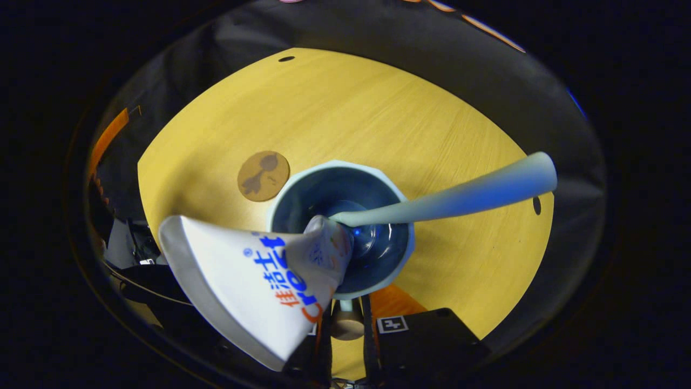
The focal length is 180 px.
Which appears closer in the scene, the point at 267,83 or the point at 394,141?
the point at 394,141

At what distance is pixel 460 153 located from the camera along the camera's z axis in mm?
257

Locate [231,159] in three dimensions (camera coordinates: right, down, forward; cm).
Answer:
(-20.5, -8.1, 25.6)

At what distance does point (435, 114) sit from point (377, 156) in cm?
18.9

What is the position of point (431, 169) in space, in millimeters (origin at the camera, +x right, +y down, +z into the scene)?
(135, -52, 247)

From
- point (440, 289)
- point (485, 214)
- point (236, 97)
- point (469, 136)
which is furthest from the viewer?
point (236, 97)

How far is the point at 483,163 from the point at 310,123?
13.37 inches

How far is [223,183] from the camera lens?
24.4 centimetres

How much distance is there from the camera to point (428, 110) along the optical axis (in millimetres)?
287

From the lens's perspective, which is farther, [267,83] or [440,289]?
[267,83]

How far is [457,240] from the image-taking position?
21.6 cm

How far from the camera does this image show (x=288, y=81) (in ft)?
1.031

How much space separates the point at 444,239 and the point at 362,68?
485 mm

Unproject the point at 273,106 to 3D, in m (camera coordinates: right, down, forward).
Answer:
(-0.147, -0.215, 0.288)

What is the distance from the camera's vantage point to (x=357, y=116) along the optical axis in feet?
0.905

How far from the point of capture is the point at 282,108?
0.935 feet

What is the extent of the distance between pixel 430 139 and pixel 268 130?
291 mm

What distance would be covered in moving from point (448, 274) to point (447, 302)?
0.189ft

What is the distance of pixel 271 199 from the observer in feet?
0.776

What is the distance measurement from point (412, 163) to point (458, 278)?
0.218 m

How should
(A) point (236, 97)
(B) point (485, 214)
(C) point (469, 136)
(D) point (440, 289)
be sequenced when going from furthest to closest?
(A) point (236, 97) → (C) point (469, 136) → (B) point (485, 214) → (D) point (440, 289)

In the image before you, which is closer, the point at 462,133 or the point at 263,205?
the point at 263,205

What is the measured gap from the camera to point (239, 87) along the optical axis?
0.319 m
